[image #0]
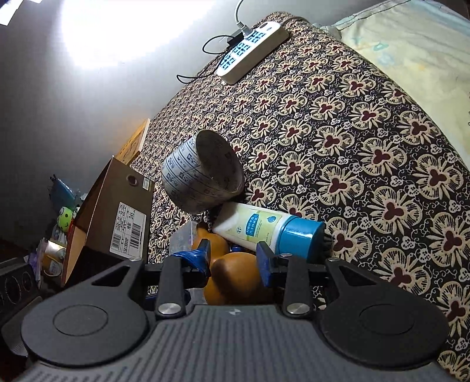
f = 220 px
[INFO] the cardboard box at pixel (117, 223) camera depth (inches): 14
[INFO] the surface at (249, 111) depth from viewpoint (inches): 14
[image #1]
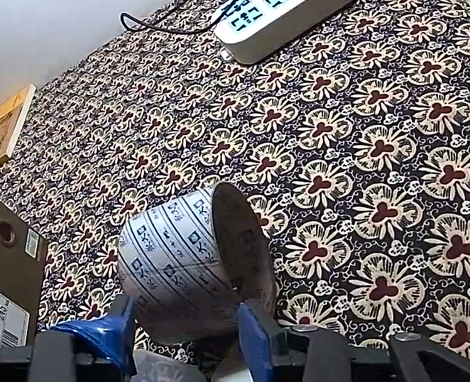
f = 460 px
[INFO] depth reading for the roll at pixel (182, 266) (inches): 9
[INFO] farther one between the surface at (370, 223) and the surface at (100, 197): surface at (100, 197)
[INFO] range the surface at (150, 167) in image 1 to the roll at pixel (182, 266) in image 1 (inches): 8
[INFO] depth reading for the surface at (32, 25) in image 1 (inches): 26
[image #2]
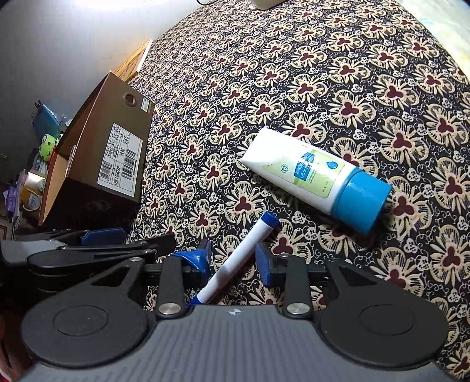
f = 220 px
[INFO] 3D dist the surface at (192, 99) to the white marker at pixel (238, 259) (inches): 9
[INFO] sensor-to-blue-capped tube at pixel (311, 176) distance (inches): 6
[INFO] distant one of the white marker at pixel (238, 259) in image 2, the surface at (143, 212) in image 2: surface at (143, 212) in image 2
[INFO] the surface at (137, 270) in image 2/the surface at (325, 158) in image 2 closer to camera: surface at (137, 270) in image 2
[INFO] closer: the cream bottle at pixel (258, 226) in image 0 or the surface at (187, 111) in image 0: cream bottle at pixel (258, 226) in image 0
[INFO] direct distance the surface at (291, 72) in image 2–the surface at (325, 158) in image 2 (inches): 5
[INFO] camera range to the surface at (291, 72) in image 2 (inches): 8
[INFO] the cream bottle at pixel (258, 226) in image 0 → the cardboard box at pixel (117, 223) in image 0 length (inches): 11
